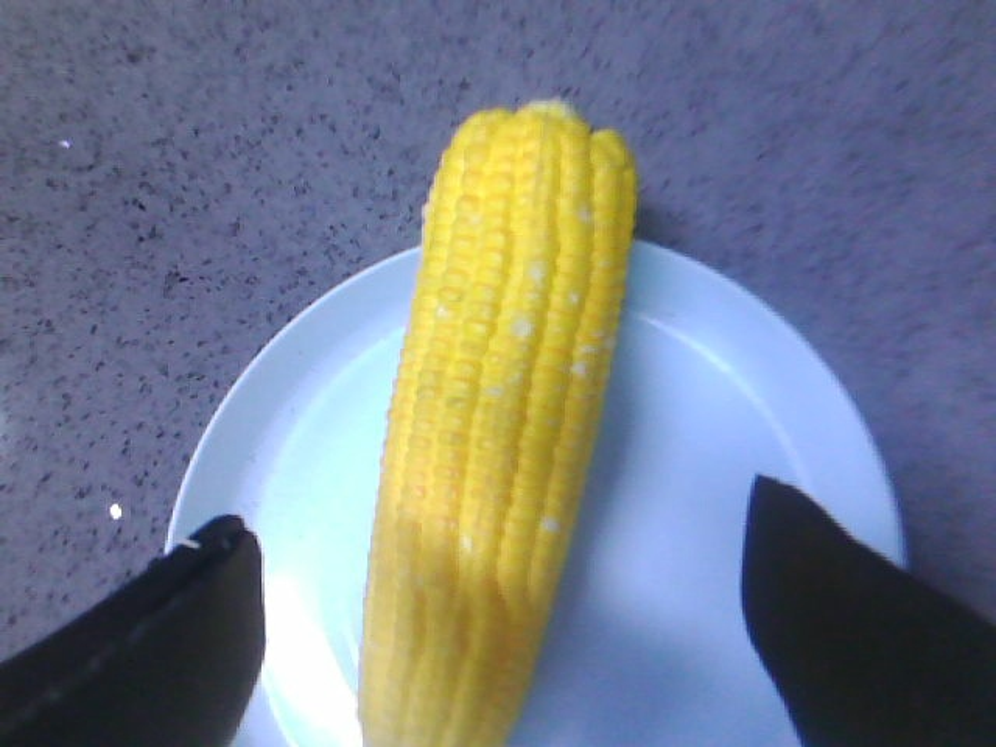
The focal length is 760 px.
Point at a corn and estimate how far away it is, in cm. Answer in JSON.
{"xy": [526, 232], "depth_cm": 16.8}
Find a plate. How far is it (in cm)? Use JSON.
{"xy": [721, 397], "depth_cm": 20.9}
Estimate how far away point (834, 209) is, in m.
0.230
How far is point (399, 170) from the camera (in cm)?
25.4
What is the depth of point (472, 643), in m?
0.164
